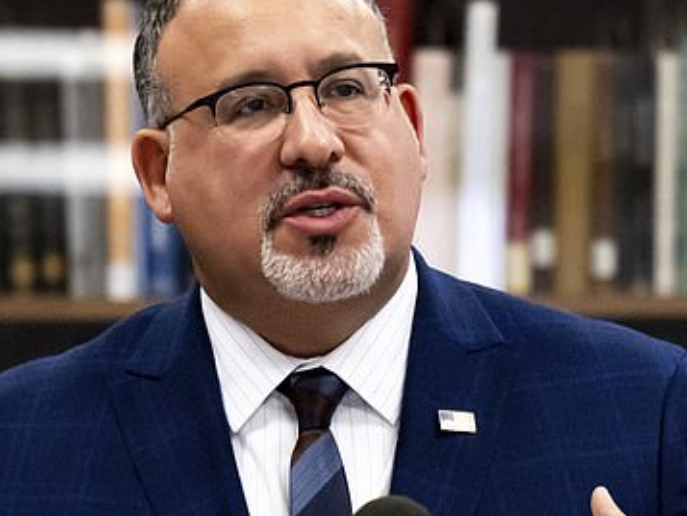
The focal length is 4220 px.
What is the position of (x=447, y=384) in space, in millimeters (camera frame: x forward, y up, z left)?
(4191, -125, -103)

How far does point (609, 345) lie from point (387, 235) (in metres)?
0.33

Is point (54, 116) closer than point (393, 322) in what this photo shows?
No

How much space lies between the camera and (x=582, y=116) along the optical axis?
6.34m

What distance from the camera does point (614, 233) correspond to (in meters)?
6.32

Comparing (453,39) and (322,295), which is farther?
(453,39)

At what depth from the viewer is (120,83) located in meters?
6.39

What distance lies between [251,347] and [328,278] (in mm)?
293

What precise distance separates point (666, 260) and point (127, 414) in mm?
2147

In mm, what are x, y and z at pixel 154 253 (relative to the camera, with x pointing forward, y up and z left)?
(6350, 7, 284)

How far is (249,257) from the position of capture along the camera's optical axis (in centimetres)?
417

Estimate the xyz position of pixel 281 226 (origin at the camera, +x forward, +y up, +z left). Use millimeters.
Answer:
(4094, 31, 60)

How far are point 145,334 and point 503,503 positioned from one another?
60 cm

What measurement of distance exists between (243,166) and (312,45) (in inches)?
5.5

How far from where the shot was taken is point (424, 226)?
6.33m

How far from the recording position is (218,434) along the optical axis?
13.7 feet

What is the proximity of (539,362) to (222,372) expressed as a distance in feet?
1.07

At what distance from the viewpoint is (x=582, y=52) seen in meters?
6.36

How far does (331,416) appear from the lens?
4194 mm

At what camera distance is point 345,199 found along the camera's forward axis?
159 inches

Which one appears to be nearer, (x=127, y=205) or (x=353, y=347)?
(x=353, y=347)
